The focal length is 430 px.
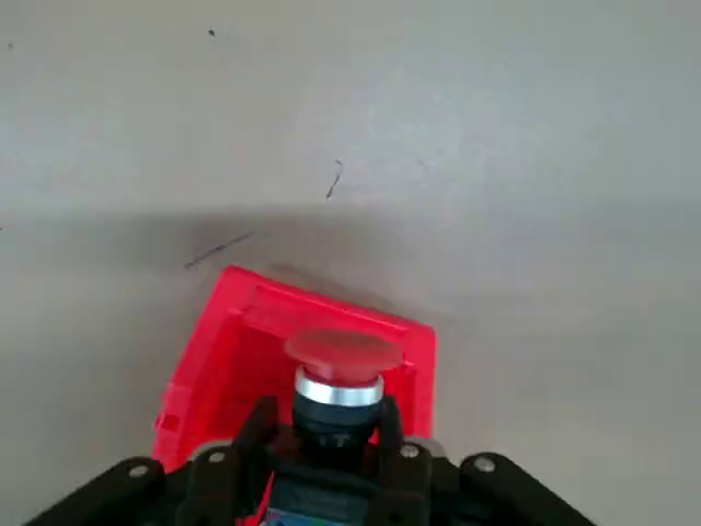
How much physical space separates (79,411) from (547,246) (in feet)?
0.950

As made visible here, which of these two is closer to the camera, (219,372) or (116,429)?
(219,372)

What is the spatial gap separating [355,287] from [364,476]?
0.131 m

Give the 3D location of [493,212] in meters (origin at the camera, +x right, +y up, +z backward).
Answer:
(0.078, 0.029, -0.233)

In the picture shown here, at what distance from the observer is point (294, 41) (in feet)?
0.713

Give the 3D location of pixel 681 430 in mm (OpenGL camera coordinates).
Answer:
(200, -100, -255)

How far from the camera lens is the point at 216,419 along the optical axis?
0.222m

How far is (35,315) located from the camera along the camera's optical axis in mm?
241

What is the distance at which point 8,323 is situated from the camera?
24.2cm

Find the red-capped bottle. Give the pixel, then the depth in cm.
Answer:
(340, 361), 12.9 cm

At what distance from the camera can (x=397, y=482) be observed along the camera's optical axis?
3.71 inches

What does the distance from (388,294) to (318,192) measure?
0.226ft

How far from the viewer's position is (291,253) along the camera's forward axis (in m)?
0.236

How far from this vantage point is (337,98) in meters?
0.222

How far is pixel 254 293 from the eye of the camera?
20.0 centimetres

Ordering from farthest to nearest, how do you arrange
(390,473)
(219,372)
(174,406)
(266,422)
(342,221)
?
(342,221) > (219,372) > (174,406) > (266,422) > (390,473)

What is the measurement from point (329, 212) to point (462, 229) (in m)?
0.074
